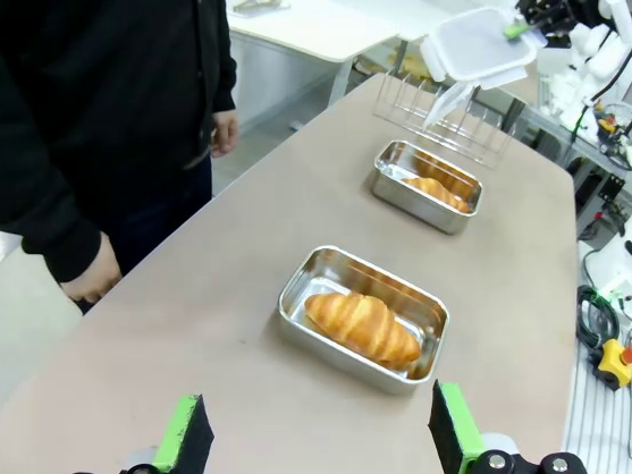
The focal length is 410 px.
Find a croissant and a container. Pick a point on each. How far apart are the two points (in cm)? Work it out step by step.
Croissant: at (357, 320), depth ≈ 45.6 cm
Container: at (329, 269), depth ≈ 50.5 cm
Gap in the image plane ≈ 6.5 cm
Depth gap = 50.5 - 45.6 = 4.9 cm
Distance = √(gap in the image plane² + depth gap²) = √(6.5² + 4.9²) = 8.1 cm
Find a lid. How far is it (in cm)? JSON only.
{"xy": [473, 50], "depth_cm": 46.7}
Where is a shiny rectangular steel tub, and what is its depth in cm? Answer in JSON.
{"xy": [403, 161], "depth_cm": 71.2}
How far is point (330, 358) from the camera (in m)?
0.45
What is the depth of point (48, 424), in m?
0.35
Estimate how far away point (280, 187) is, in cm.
63.2
